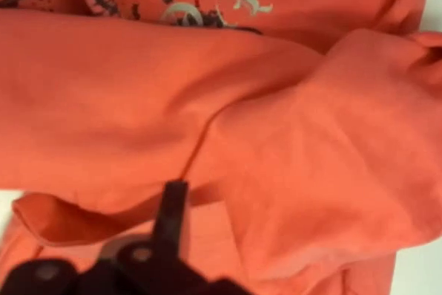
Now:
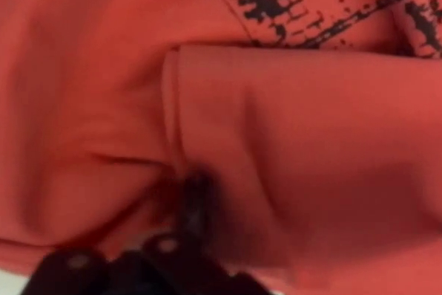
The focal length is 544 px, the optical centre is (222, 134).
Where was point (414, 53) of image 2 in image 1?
[89, 10]
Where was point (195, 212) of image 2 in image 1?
on the gripper
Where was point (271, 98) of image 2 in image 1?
out of view
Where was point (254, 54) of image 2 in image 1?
out of view
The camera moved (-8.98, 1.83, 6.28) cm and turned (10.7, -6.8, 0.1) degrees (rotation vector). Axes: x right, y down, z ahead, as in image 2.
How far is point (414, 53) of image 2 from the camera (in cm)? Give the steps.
Same point in image 1: (89, 10)
Lens distortion: small
Without the rotation = (89, 10) rotated by (-10.7, 6.8, -0.1) degrees = (158, 115)
Shift in x = 158 - 414 = -256 px
Pixels from centre = 158 - 222 = -64 px
Depth = (focal length × move right - pixels from centre × move ahead) / shift = (544 × (-8.98) - (-64) × 6.28) / (-256) = (-4885.12 - (-401.92)) / (-256) = -4483.2 / (-256) = 17.5 cm
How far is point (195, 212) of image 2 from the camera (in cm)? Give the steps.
Same point in image 1: it moves with the camera, so can't triangulate
Estimated depth ≈ 13.6 cm
